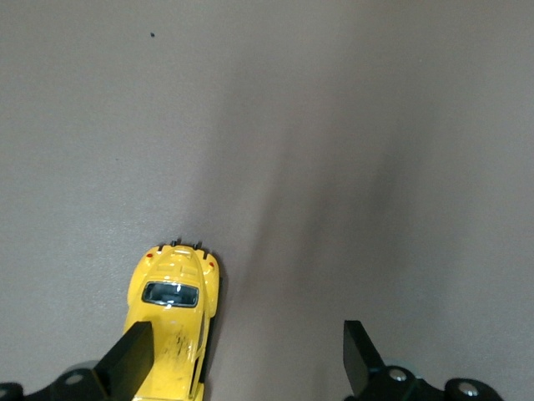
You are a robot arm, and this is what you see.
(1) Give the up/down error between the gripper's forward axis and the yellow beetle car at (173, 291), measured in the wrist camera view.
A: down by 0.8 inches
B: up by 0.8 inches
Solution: B
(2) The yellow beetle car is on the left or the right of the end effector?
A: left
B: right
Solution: A
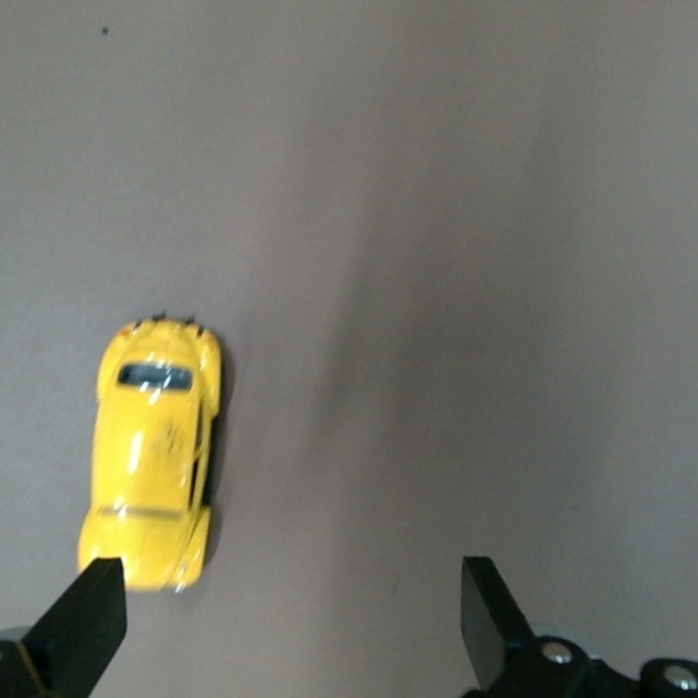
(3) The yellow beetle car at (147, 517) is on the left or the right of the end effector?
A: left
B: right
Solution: A
